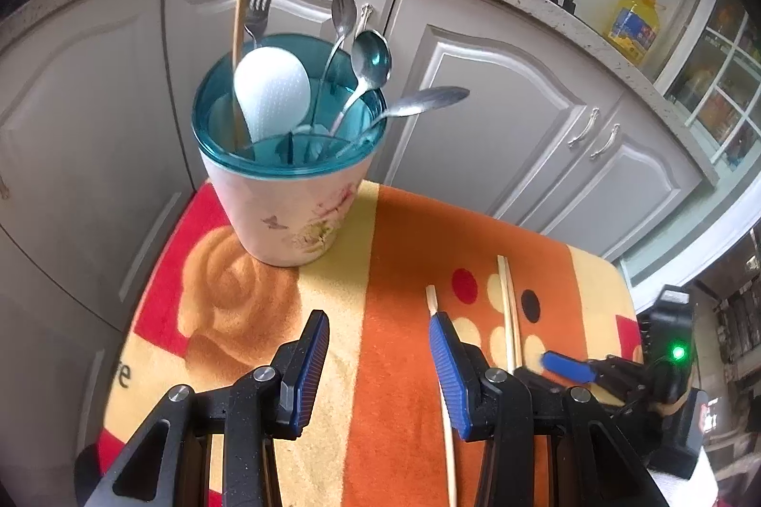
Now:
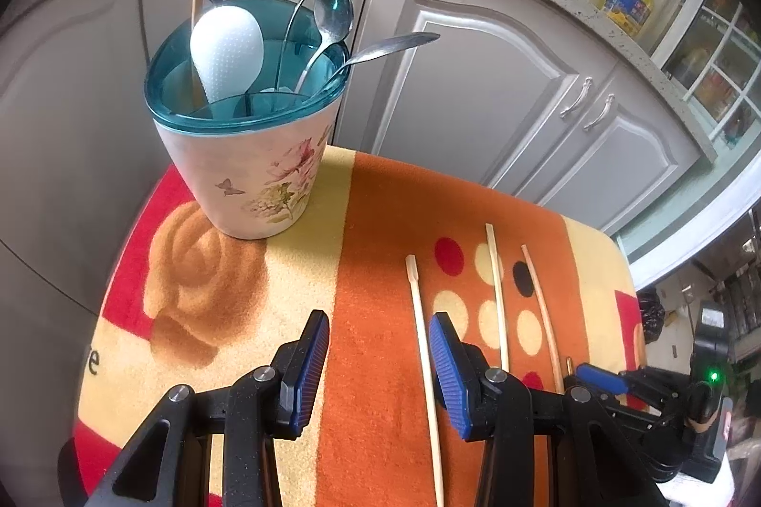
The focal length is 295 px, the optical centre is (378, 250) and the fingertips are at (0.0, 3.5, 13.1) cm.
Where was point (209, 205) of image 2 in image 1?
[245, 233]
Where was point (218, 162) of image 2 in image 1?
[267, 201]
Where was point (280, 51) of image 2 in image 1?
[318, 90]
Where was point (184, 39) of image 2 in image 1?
[226, 73]
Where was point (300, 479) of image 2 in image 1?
[328, 487]
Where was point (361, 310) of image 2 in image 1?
[387, 335]
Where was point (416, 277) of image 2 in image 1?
[435, 305]
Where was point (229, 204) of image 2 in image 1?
[271, 236]
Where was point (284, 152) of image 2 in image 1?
[329, 195]
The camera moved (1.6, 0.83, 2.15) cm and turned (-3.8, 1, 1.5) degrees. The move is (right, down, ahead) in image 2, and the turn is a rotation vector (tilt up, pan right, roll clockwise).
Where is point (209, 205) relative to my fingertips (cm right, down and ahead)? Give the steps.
In image 1: (245, 233)
Lens distortion: too large to triangulate
Estimated depth ≈ 16.5 cm
Right of the camera ≈ -10.8 cm
Down from the camera ≈ -2.9 cm
Offset = (right, down, depth) - fingertips = (-10.8, -2.9, 16.5) - (0.0, 3.5, 13.1) = (-10.8, -6.4, 3.4) cm
Between the fingers? no
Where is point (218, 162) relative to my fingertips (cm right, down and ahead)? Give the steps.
In image 1: (267, 201)
Lens distortion: too large to triangulate
Estimated depth ≈ 12.3 cm
Right of the camera ≈ -7.7 cm
Down from the camera ≈ -4.2 cm
Offset = (right, down, depth) - fingertips = (-7.7, -4.2, 12.3) - (0.0, 3.5, 13.1) = (-7.7, -7.7, -0.8) cm
Between the fingers? no
